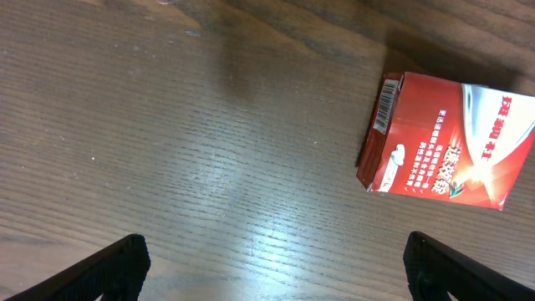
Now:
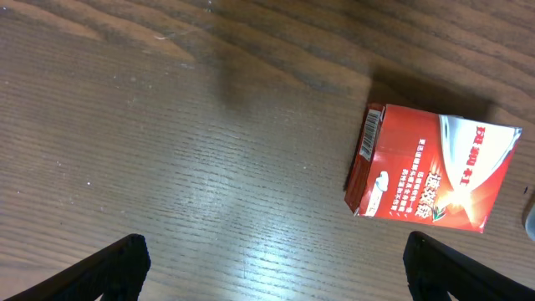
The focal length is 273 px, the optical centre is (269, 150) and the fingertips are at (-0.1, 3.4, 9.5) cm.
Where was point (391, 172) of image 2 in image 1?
[408, 145]
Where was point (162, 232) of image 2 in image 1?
[169, 209]
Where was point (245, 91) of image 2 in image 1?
[253, 61]
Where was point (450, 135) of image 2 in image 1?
[473, 106]
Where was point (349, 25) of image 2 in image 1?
out of view
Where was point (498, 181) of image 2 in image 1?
[522, 155]
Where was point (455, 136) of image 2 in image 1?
[478, 107]
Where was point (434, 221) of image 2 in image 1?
[451, 197]
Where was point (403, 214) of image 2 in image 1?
[419, 190]
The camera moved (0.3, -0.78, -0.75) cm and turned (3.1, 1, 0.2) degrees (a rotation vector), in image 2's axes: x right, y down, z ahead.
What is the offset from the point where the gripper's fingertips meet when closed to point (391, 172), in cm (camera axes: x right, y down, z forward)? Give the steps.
In image 1: (408, 145)
Lens distortion: small
Corrected for the turn = (408, 145) rotated by (-3.1, -1, -0.2) degrees = (402, 159)
Disparity in y = 159 - 172 = -13 px
Pixels from centre = 159 - 150 = 9 px
Depth = (focal length · move down - pixels from centre · move ahead) / disparity = (273 · (-0.78) - 9 · (-0.75)) / (-13) = (-212.94 - (-6.75)) / (-13) = -206.19 / (-13) = 15.9 cm
Right of the camera = (x - centre x) · depth / focal length = (391 - 269) · 15.9 / 273 = 7.1 cm
Down from the camera = (y - centre y) · depth / focal length = (172 - 150) · 15.9 / 273 = 1.3 cm
Offset = (right, down, depth) - fingertips = (7.1, 1.3, 15.9) - (-0.1, 3.4, 9.5) = (7.2, -2.1, 6.4) cm
Between the fingers? no
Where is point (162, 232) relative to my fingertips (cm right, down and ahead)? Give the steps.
In image 1: (169, 209)
Lens distortion: small
Corrected for the turn = (169, 209) rotated by (-3.1, -1, -0.2) degrees = (162, 225)
Disparity in y = 225 - 232 = -7 px, too small to triangulate
Depth by eye ≈ 20.9 cm
Right of the camera = (x - centre x) · depth / focal length = (162 - 269) · 20.9 / 273 = -8.2 cm
Down from the camera = (y - centre y) · depth / focal length = (232 - 150) · 20.9 / 273 = 6.3 cm
Offset = (right, down, depth) - fingertips = (-8.2, 6.3, 20.9) - (-0.1, 3.4, 9.5) = (-8.1, 2.9, 11.4) cm
Between the fingers? no
